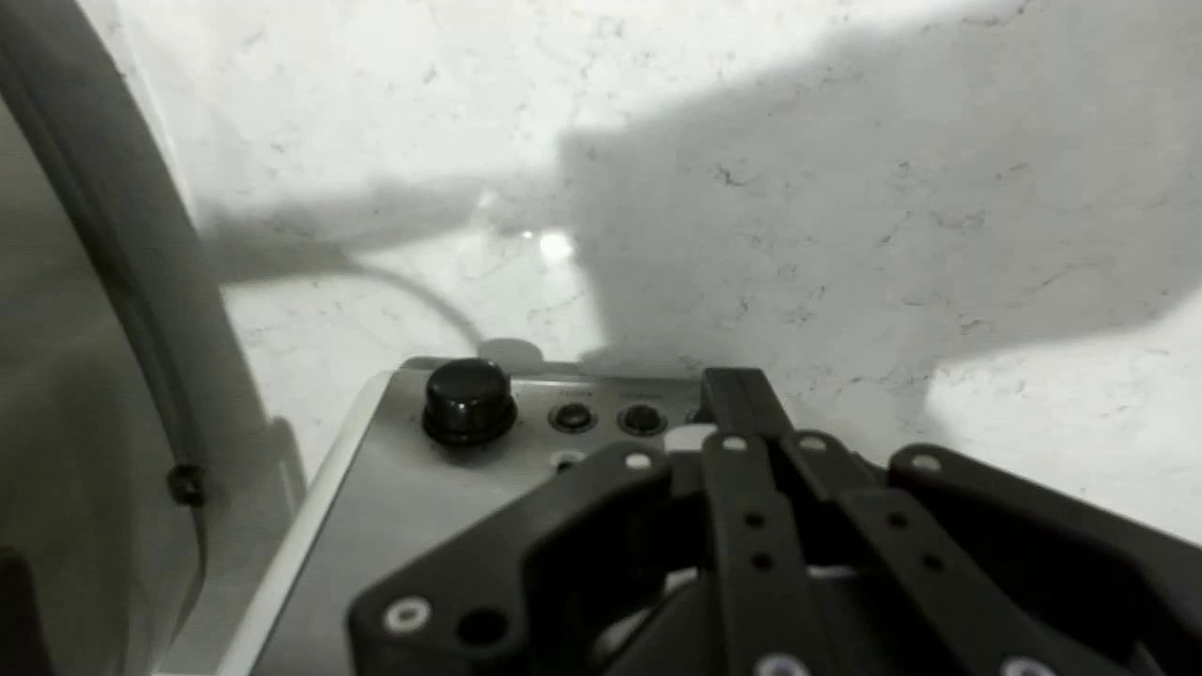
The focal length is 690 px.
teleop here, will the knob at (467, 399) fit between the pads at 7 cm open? Yep
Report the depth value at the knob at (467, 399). 20.6 cm
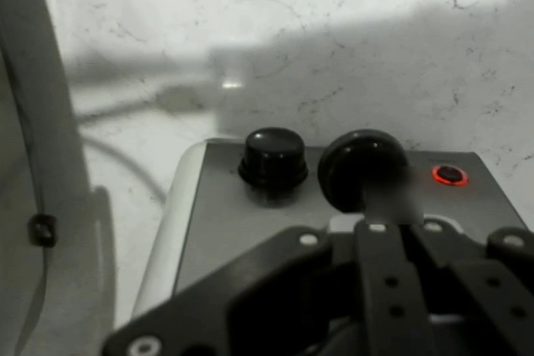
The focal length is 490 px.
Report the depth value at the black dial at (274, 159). 19.6 cm
